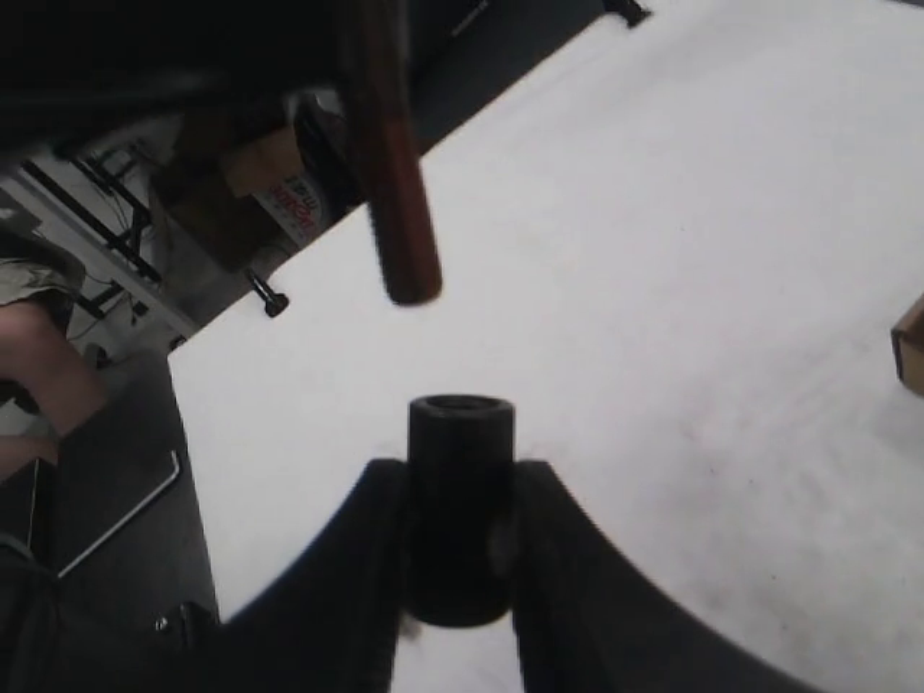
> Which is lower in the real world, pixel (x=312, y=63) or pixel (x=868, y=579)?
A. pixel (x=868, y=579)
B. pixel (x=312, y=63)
A
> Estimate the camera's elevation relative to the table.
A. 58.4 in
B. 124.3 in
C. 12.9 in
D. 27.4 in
C
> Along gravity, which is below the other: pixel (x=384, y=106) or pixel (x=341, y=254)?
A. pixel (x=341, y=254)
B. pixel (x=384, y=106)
A
